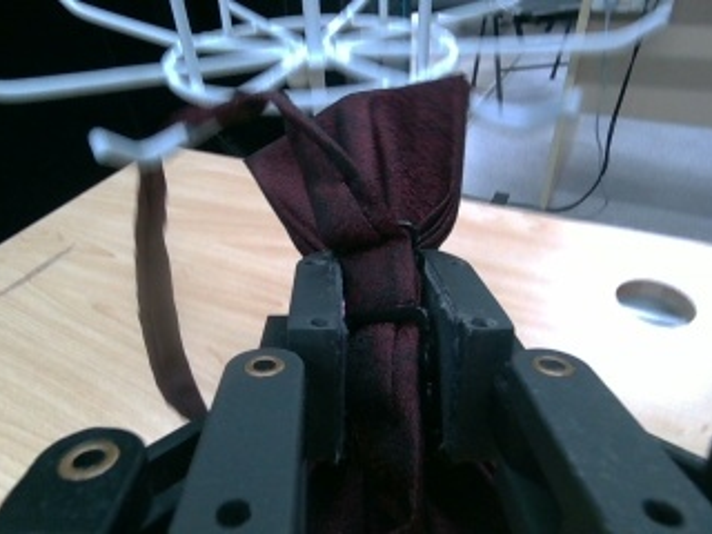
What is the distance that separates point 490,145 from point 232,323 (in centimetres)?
185.6

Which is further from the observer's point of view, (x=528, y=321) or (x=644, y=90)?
(x=644, y=90)

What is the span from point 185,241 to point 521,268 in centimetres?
28.8

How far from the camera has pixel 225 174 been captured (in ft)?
1.74

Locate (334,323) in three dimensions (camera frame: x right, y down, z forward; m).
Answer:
(-0.003, 0.009, 0.077)

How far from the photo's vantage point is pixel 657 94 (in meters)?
1.27

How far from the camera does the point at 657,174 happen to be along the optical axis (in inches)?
68.40

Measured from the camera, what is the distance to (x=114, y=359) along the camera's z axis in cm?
32.9

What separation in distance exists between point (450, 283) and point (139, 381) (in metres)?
0.28

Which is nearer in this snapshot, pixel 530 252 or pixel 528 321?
pixel 528 321

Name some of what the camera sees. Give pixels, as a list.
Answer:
- dark red bow tie (377,176)

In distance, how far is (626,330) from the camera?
1.054 feet

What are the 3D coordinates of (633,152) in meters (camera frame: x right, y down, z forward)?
(1.058, -0.438, 1.870)

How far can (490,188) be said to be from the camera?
1754mm

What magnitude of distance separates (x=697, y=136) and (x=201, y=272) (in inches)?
86.24

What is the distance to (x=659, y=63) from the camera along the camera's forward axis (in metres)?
1.22

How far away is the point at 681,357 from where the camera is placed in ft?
0.99

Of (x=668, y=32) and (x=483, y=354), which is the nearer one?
(x=483, y=354)
